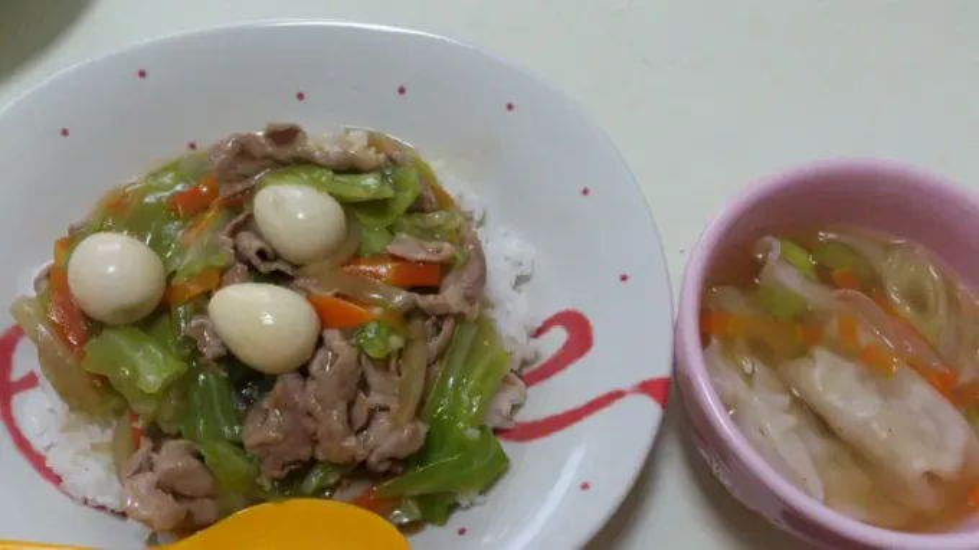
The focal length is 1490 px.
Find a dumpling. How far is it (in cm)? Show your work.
Pixel: (796, 438)
Edges: (706, 350), (899, 526)
Size in pixels = sqrt((899 - 706)**2 + (526 - 350)**2) = 261 px
Physical size ~ 7.1 cm
Distance from the camera = focal length * physical size / size in pixels = 1490 * 7.1 / 261 = 40.5 cm
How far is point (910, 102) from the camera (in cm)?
51.7
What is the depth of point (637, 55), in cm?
52.5
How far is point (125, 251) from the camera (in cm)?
42.2
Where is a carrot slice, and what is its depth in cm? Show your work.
Pixel: (396, 271)
Edges: (346, 265), (441, 277)
Size in pixels = sqrt((441 - 346)**2 + (277 - 265)**2) = 96 px
Physical size ~ 2.8 cm
Distance from the camera = focal length * physical size / size in pixels = 1490 * 2.8 / 96 = 43.5 cm
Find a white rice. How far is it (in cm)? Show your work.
Pixel: (92, 441)
Edges: (49, 462), (533, 268)
Size in pixels = sqrt((533 - 49)**2 + (462 - 268)**2) = 521 px
Physical size ~ 15.6 cm
Distance from the camera = focal length * physical size / size in pixels = 1490 * 15.6 / 521 = 44.6 cm
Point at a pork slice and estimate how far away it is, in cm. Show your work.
Pixel: (284, 151)
Edges: (210, 160), (383, 154)
Size in pixels = sqrt((383 - 210)**2 + (160 - 154)**2) = 173 px
Physical size ~ 5.1 cm
Distance from the camera = focal length * physical size / size in pixels = 1490 * 5.1 / 173 = 43.9 cm
